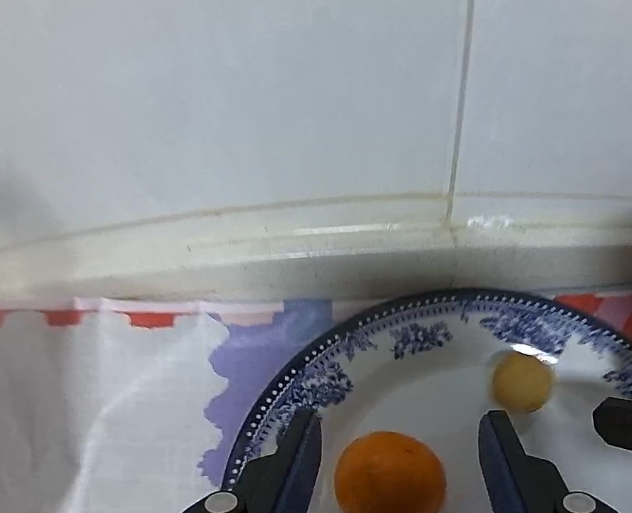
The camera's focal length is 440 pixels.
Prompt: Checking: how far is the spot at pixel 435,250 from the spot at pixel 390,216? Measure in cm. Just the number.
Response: 2.6

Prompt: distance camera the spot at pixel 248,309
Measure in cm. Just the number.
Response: 22.0

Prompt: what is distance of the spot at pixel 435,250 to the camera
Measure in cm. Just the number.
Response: 19.7

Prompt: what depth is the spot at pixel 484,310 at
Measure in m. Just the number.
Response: 0.200

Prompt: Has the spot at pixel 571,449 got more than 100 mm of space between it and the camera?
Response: yes

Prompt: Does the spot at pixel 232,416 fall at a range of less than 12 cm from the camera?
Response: no

